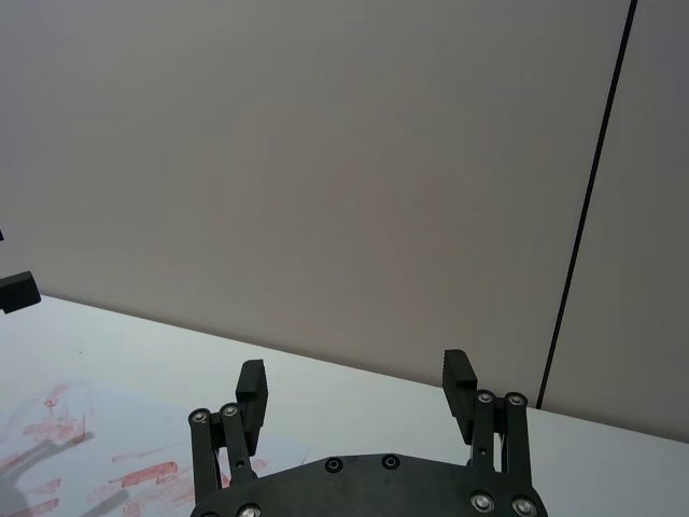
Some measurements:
i need the depth for point (591, 65)
36.0 cm
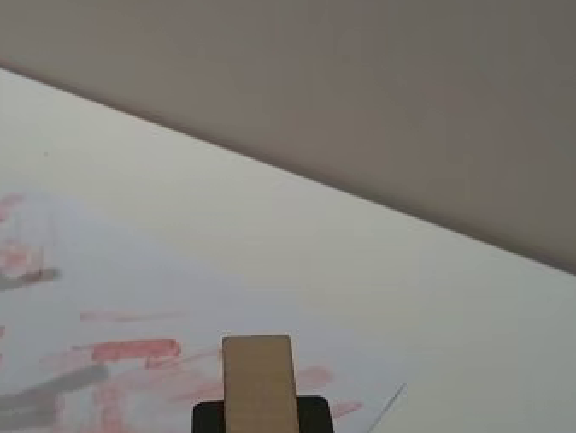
i need the depth for point (329, 144)
46.2 cm
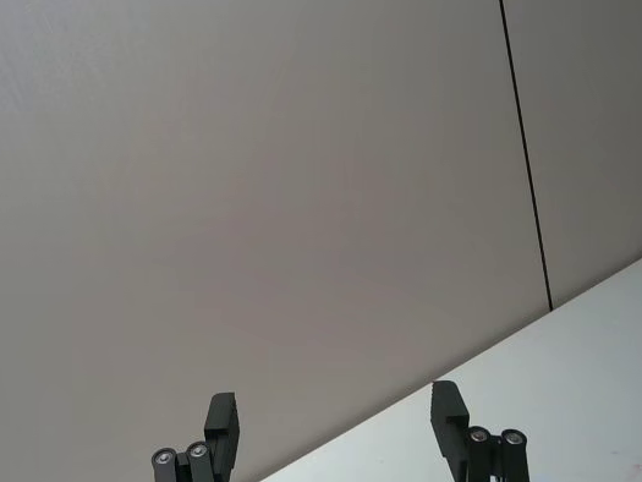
i need the depth for point (287, 110)
39.3 cm
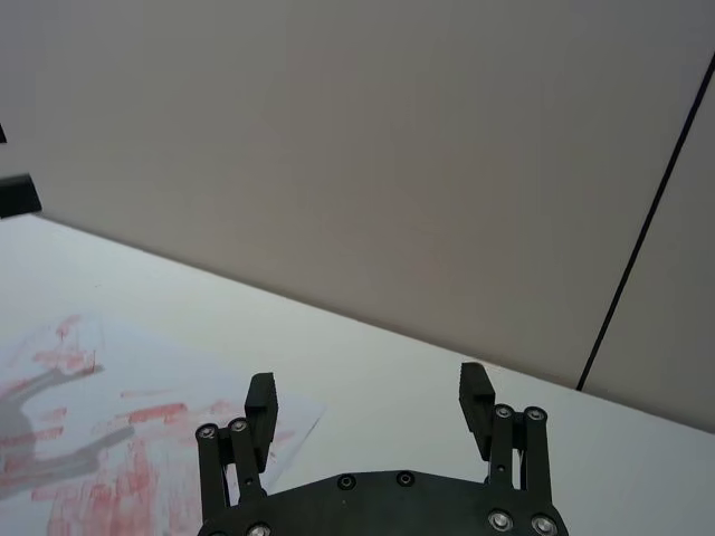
i need the depth for point (362, 249)
46.2 cm
